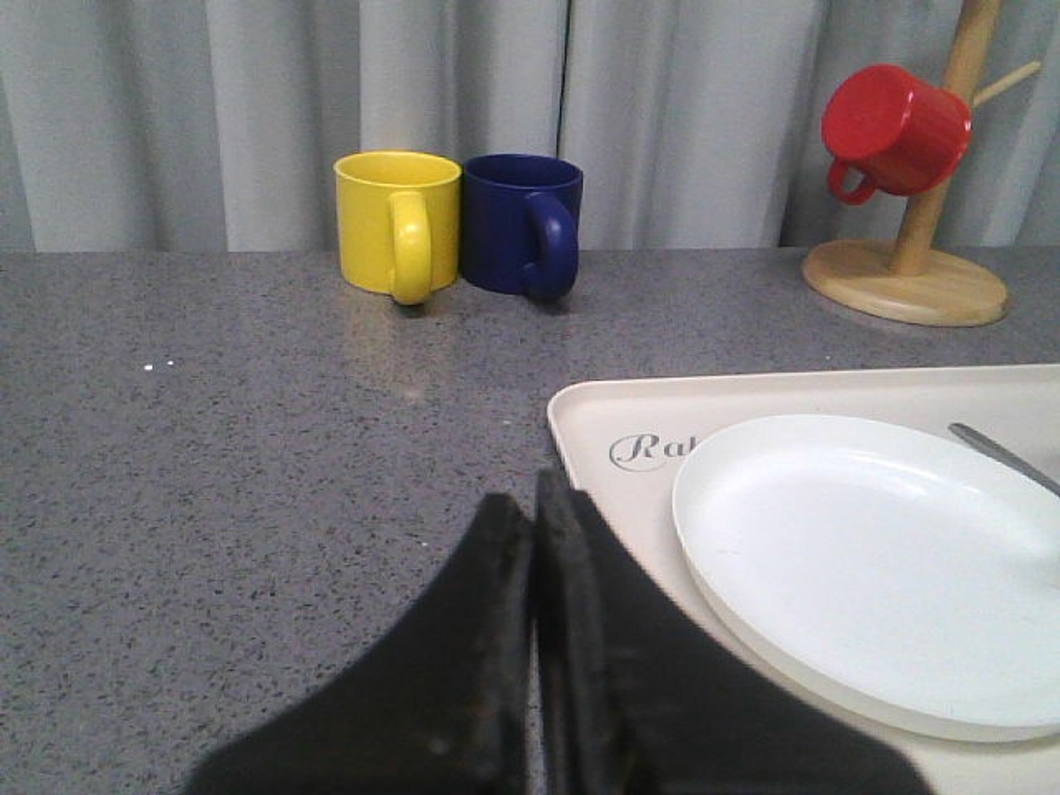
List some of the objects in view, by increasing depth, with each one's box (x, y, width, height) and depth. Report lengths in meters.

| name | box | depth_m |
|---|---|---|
| white plate | [672, 416, 388, 326] | 0.346 |
| beige tray | [548, 364, 512, 431] | 0.428 |
| metal utensil | [949, 422, 111, 75] | 0.449 |
| red mug | [822, 65, 149, 140] | 0.516 |
| yellow mug | [335, 151, 127, 154] | 0.531 |
| dark blue mug | [459, 154, 124, 147] | 0.555 |
| wooden mug holder | [803, 0, 232, 326] | 0.627 |

